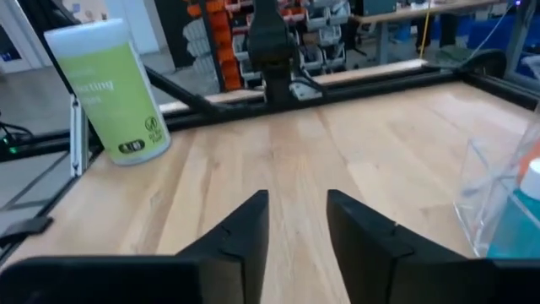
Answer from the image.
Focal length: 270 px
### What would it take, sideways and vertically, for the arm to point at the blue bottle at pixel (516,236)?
6.3 in to the right, 2.6 in down

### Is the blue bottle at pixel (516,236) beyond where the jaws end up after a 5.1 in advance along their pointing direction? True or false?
false

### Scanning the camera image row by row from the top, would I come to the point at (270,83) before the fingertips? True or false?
true

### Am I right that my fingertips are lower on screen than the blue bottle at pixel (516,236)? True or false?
false

